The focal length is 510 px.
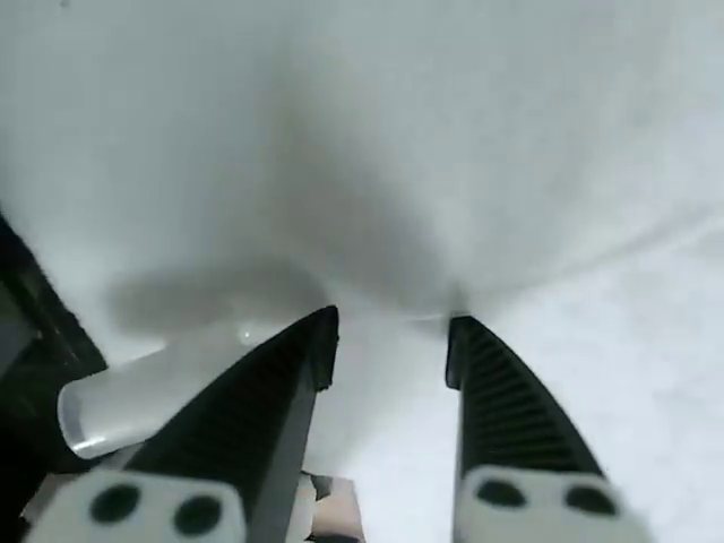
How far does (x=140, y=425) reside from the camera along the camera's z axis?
0.13 m

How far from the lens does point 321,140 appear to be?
0.356 feet

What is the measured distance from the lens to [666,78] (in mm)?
96

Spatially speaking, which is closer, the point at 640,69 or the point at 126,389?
the point at 640,69

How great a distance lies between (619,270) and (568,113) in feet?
0.13

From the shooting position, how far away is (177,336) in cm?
14.1

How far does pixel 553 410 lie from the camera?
3.76 inches

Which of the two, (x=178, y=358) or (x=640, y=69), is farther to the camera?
(x=178, y=358)

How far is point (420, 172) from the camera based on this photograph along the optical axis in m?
0.11

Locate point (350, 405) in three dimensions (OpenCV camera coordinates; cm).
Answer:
(-0.6, 4.0, 15.1)

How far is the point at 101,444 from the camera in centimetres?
12.8

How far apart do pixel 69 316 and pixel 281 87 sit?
0.09 metres

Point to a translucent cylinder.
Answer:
[140, 396]

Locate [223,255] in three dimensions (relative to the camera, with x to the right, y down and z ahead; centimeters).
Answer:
(-3.7, -0.4, 12.6)

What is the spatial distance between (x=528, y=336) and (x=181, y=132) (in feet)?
0.32

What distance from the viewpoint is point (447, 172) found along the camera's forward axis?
0.360ft
